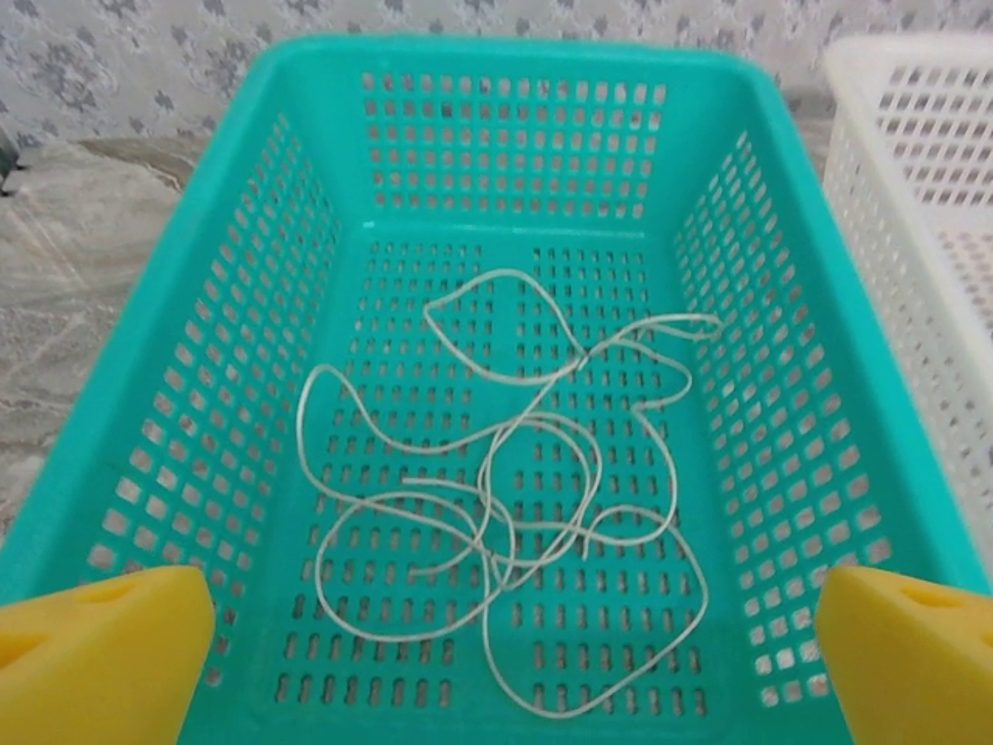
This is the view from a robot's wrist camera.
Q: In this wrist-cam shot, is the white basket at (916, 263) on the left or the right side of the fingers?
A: Right
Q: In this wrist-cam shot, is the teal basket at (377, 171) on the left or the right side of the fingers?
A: Left
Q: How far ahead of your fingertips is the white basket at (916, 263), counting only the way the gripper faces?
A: About 170 millimeters
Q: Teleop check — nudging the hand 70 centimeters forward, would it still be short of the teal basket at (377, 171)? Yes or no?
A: No
